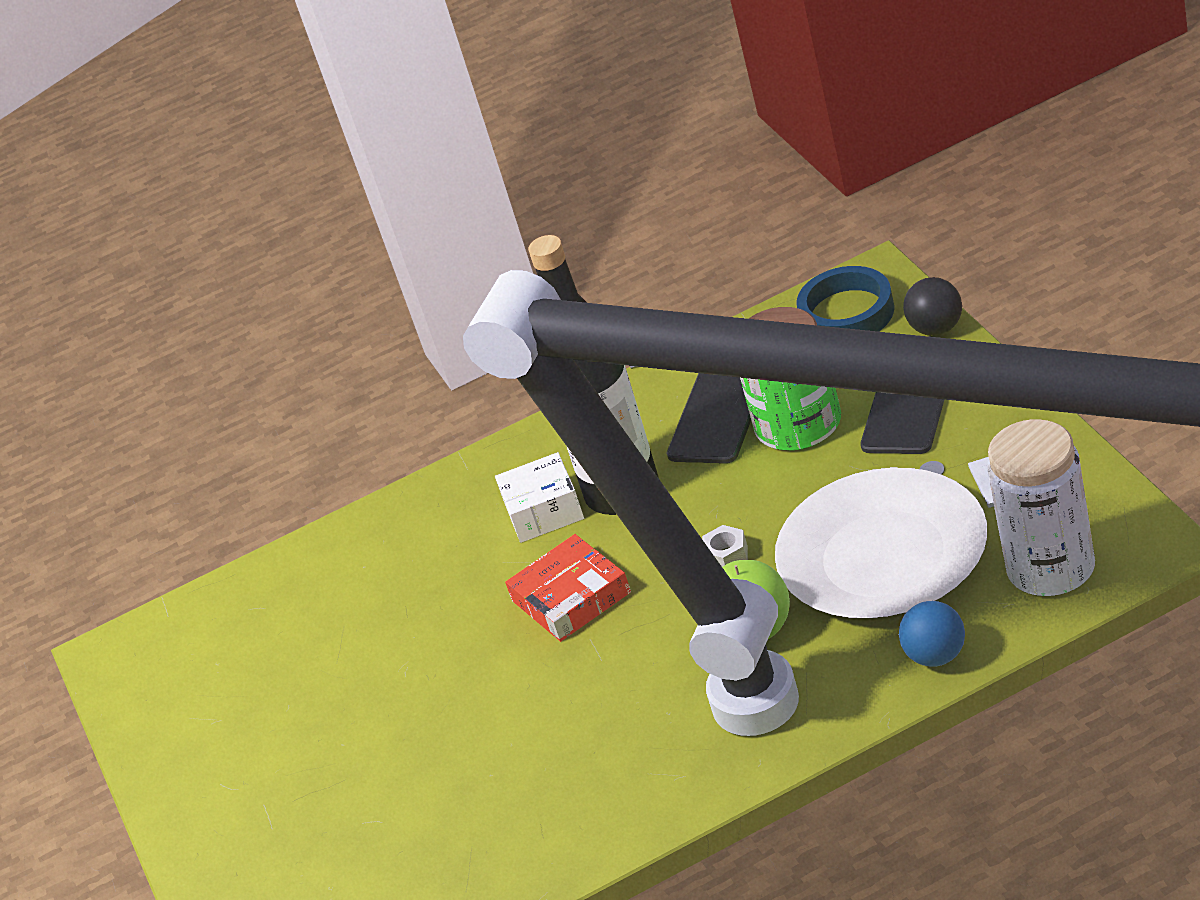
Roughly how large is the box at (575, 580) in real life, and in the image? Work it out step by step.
Real size ≈ 9.1 cm
Edges: (528, 614), (607, 559)
Size in pixels = √((607 - 528)² + (614 - 559)²) = 96 px
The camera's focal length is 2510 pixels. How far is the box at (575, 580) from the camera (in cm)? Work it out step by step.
Depth = focal length × real size / size in pixels = 2510 × 9.1 / 96 = 237.9 cm
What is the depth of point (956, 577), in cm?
222.5
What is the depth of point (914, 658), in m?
2.156
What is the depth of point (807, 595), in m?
2.253
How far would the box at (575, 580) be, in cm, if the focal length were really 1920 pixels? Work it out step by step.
Depth = focal length × real size / size in pixels = 1920 × 9.1 / 96 = 182.0 cm
